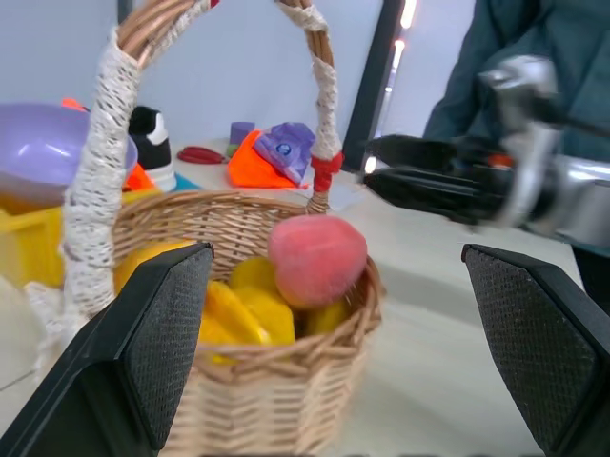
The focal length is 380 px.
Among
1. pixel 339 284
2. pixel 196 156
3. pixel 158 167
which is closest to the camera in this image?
pixel 339 284

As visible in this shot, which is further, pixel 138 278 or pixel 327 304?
pixel 327 304

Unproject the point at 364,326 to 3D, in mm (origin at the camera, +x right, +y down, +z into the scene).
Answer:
(32, 51, 201)

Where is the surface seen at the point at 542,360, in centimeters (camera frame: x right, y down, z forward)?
(4.4, 2.4, 6.9)

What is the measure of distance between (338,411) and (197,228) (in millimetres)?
187

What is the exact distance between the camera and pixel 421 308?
393 mm

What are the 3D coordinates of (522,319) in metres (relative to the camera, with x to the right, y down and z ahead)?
(0.044, 0.018, 0.076)

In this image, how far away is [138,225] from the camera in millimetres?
289

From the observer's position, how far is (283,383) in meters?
0.176

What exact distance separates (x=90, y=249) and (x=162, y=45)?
0.290 ft

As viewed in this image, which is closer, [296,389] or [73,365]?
[73,365]

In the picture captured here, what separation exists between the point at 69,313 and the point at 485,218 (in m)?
0.241

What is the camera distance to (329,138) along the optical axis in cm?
27.7

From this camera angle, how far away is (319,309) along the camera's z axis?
257mm

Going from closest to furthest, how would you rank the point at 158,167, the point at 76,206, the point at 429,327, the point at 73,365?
the point at 73,365, the point at 76,206, the point at 429,327, the point at 158,167

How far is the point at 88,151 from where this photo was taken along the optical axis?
146mm

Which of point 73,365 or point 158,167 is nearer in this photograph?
point 73,365

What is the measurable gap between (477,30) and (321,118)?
600 mm

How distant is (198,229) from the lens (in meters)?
0.327

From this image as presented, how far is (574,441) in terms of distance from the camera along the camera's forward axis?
6.1 cm

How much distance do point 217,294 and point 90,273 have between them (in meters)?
0.098

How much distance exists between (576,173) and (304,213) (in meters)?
0.191

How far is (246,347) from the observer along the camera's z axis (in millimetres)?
170
